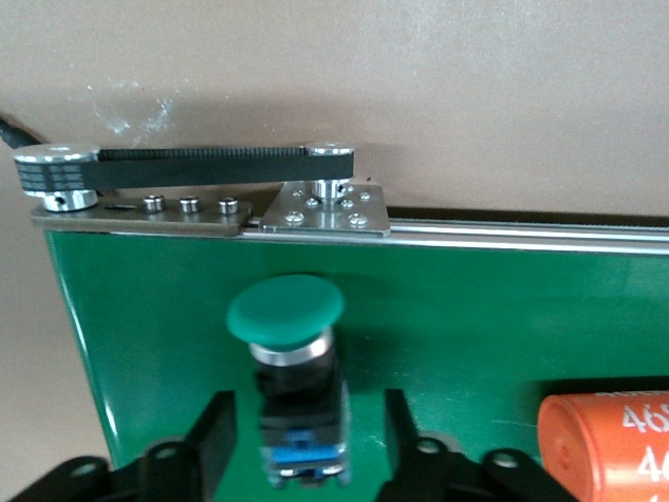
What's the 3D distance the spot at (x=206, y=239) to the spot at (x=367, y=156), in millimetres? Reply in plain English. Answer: I get 94 mm.
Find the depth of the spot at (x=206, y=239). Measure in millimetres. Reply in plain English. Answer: Somewhere near 152 mm.
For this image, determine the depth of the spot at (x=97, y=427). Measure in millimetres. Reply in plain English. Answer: It's about 289 mm away.
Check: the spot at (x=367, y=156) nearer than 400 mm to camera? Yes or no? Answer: Yes.
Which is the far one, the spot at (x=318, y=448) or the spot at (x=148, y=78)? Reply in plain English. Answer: I think the spot at (x=148, y=78).
